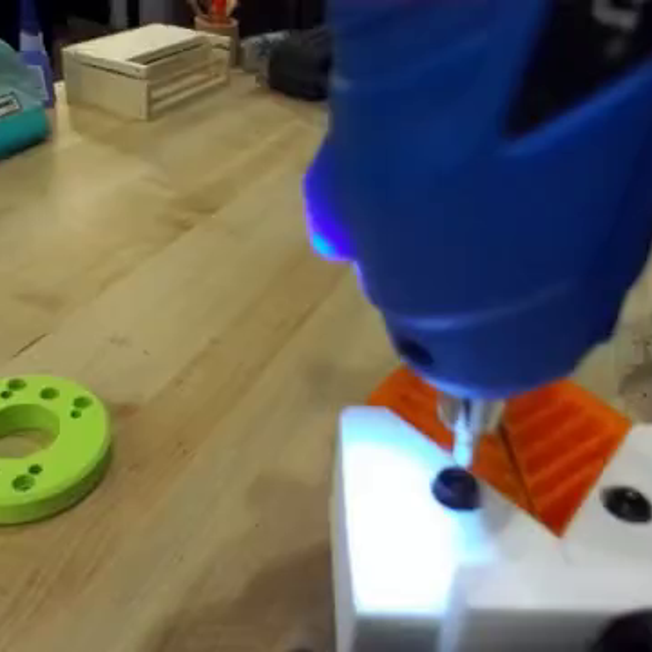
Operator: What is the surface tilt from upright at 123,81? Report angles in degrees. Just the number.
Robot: 0
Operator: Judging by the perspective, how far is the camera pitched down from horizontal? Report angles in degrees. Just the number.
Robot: 36
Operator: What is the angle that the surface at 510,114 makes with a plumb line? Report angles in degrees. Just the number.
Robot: 10
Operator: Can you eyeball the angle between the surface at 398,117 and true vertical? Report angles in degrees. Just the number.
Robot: 3
